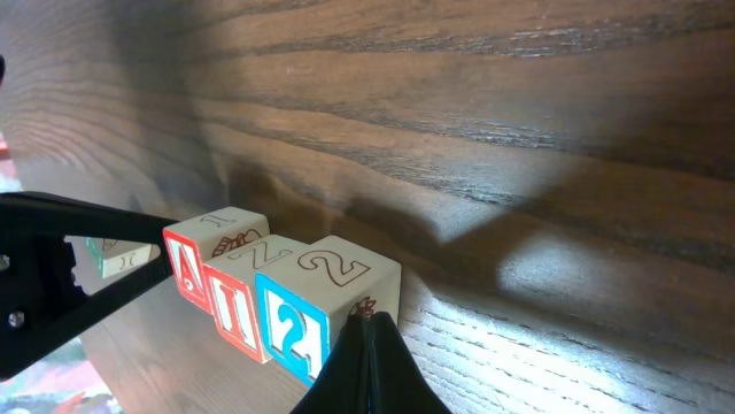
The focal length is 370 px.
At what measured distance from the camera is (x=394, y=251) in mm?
109

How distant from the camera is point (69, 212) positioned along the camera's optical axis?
0.14 metres

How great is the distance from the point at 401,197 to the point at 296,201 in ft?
0.15

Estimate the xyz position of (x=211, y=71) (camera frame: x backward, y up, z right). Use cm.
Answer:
(-14.5, 5.2, -5.9)

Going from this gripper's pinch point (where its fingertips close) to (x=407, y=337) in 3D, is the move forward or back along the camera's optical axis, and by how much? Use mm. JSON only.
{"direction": "forward", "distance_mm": 21}

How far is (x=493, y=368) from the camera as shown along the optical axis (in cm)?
9.8

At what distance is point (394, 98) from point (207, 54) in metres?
0.09

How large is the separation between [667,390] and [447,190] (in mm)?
59

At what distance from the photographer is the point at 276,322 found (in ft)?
0.34

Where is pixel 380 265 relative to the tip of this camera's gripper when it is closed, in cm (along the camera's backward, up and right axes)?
(-1.1, 1.8, 0.5)

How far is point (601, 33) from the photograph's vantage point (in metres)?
0.06

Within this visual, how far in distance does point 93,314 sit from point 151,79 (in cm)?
11.1

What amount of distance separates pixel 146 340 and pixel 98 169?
0.17 meters

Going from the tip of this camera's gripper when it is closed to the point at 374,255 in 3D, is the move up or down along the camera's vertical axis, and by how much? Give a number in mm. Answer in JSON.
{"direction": "up", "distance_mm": 20}

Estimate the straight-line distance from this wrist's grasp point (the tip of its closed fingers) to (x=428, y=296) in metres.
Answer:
0.02

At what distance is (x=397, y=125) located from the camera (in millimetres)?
95

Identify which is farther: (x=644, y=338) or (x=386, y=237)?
(x=386, y=237)

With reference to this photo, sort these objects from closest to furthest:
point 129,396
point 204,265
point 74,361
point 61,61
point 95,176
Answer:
point 204,265 < point 61,61 < point 95,176 < point 129,396 < point 74,361

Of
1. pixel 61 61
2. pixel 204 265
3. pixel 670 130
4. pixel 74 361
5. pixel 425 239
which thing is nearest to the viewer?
pixel 670 130

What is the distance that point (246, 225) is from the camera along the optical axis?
14.1 cm

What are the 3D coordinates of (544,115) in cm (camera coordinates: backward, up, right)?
(-7.2, 1.7, 3.5)

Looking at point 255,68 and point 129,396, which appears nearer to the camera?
point 255,68

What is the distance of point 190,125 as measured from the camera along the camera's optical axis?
17.0cm

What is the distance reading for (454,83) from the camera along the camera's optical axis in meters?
0.08

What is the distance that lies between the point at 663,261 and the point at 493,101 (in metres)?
0.04

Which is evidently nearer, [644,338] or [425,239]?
[644,338]

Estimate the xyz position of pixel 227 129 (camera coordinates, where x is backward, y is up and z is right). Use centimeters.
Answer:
(-15.0, 3.1, -5.5)
